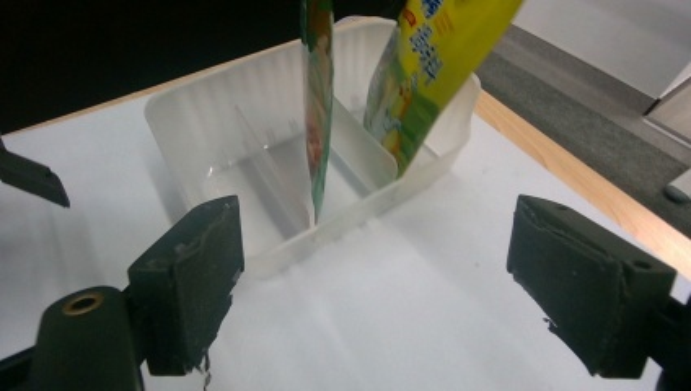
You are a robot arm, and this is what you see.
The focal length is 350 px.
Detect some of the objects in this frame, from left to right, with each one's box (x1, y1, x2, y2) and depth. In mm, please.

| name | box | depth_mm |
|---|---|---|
| white plastic basket | [145, 18, 479, 274] | 322 |
| green snack bag | [301, 0, 334, 218] | 188 |
| yellow snack bag | [365, 0, 522, 174] | 233 |

